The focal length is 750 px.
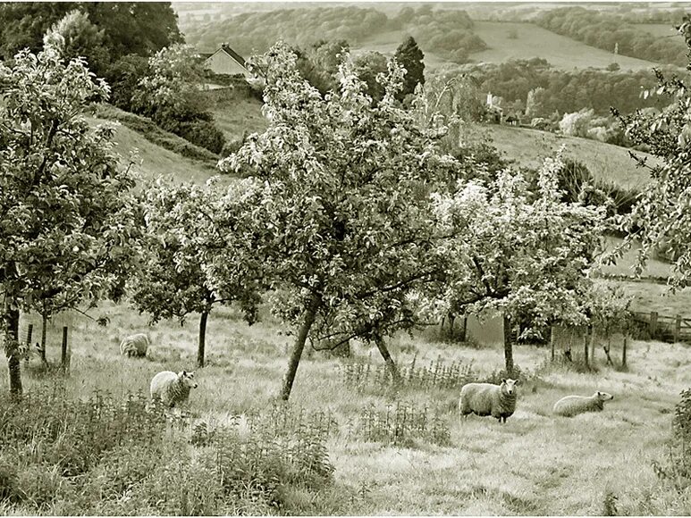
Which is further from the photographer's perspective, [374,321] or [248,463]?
[374,321]

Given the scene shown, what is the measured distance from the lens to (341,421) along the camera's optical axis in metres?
17.4

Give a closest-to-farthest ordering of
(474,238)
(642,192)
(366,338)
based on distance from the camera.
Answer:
1. (642,192)
2. (366,338)
3. (474,238)

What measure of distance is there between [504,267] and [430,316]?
3232 millimetres

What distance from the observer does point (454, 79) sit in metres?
53.3

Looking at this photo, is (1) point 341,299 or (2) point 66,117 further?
(1) point 341,299

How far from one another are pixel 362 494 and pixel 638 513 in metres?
4.27

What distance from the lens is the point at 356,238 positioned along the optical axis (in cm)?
1722

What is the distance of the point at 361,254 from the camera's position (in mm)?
17387

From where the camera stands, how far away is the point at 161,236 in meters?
21.4

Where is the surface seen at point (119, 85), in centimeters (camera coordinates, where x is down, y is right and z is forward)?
(-1416, -1841, 6133)

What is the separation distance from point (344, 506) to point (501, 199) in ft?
65.1

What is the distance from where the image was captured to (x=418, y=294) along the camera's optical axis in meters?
23.0

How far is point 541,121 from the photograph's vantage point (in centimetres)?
5945

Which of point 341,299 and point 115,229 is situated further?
point 341,299

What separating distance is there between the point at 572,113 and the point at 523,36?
2174 centimetres

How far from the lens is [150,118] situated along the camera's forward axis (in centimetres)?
6134

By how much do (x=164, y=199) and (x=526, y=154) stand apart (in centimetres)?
5101

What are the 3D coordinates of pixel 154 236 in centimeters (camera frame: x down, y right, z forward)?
(-61, -514, 2023)

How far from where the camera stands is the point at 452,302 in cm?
2728

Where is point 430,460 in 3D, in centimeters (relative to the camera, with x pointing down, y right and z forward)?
(395, 166, 1462)

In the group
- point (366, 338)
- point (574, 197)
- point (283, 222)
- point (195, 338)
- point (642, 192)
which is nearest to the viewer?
point (642, 192)

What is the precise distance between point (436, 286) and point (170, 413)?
7.80 m
